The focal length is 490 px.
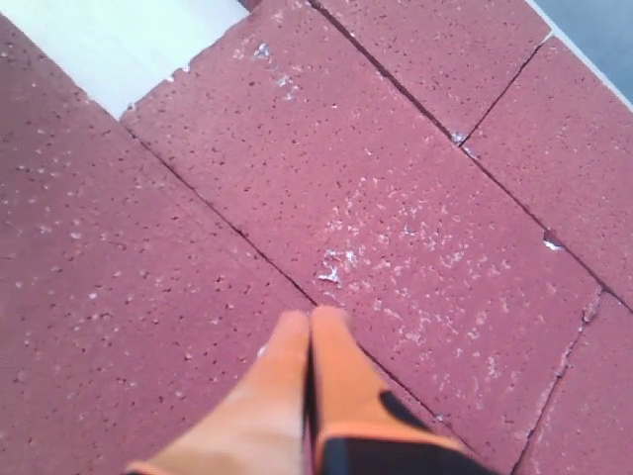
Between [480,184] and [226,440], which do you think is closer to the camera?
[226,440]

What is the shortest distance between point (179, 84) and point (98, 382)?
130mm

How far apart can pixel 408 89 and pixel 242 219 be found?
11.9 cm

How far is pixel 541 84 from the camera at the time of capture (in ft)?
0.976

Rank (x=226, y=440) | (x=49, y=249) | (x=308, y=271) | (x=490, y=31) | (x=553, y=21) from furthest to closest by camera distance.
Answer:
(x=553, y=21) → (x=490, y=31) → (x=308, y=271) → (x=49, y=249) → (x=226, y=440)

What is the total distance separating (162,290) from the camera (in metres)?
0.199

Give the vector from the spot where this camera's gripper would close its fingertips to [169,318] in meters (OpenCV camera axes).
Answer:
(-0.058, 0.009, 0.077)

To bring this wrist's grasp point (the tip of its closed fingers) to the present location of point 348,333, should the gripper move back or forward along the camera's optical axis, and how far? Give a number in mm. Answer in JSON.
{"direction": "back", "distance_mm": 18}

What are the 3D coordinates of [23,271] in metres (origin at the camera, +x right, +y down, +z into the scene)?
(-0.110, 0.021, 0.186)

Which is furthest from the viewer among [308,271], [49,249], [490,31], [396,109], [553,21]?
[553,21]

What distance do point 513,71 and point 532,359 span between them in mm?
165

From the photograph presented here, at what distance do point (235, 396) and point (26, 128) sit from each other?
172mm

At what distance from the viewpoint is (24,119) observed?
0.654ft

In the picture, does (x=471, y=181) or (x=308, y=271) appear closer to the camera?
(x=308, y=271)

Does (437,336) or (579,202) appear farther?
(579,202)

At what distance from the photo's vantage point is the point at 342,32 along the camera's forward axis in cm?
26.0

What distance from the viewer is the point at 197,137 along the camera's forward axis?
0.220 meters

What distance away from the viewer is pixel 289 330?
102 millimetres

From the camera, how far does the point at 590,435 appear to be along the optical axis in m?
0.242

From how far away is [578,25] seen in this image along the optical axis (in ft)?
1.404

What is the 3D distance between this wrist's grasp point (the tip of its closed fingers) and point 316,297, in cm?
9.8

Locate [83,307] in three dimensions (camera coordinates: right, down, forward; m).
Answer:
(-0.089, 0.035, 0.189)

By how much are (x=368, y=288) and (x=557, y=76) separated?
0.189m

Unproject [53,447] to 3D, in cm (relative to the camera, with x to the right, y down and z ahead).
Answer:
(-9.2, 8.2, 17.4)

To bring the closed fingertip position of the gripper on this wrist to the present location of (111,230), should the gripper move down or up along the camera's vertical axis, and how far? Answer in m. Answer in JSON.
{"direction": "up", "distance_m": 0.027}

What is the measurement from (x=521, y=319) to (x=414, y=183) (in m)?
0.087

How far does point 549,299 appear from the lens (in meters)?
0.258
